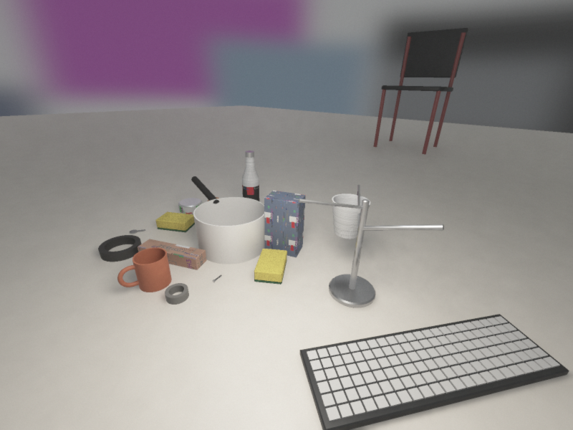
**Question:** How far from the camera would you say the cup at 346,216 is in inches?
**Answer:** 25.3 in

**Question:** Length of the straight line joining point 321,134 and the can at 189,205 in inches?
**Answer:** 82.7 in

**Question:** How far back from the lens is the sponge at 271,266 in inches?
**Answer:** 26.5 in

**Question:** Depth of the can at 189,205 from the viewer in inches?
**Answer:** 39.1 in

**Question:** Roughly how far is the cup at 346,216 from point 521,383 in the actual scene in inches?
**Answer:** 16.1 in

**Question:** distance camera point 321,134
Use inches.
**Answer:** 110.5 in

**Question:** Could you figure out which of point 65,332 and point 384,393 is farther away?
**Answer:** point 65,332

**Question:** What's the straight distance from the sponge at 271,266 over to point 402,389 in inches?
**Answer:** 14.2 in

